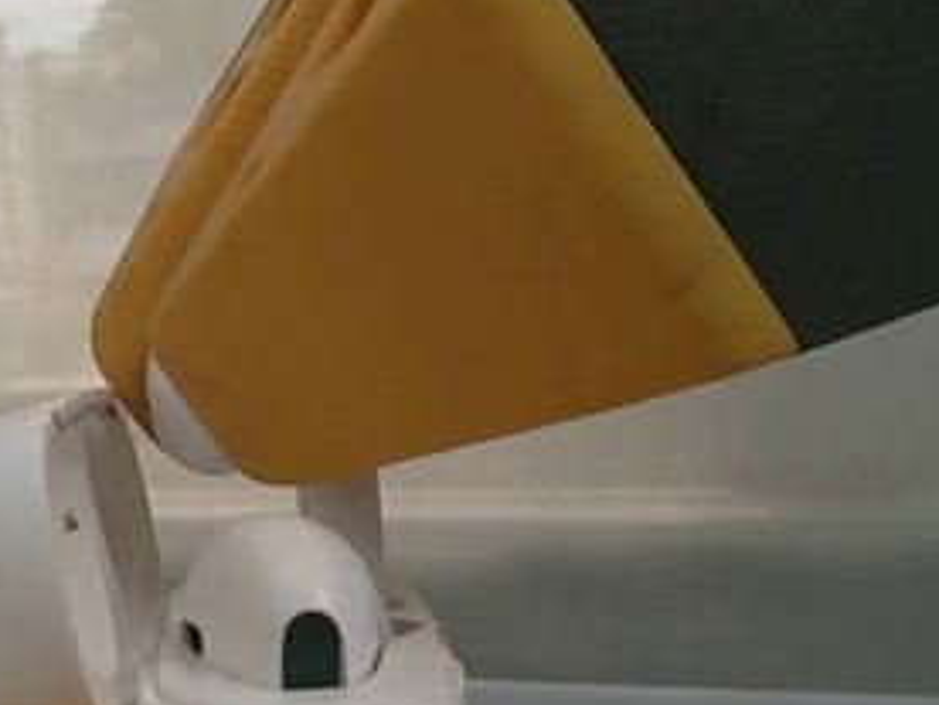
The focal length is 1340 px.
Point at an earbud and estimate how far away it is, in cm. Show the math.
Pixel: (277, 607)
Edges: (175, 602), (382, 602)
Size in pixels = 382 - 175 = 207 px
Real size ~ 1.3 cm
Distance = focal length * real size / size in pixels = 1340 * 1.3 / 207 = 8.4 cm
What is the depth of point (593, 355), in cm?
8.8
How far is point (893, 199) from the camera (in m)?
0.089
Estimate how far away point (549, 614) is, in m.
0.785
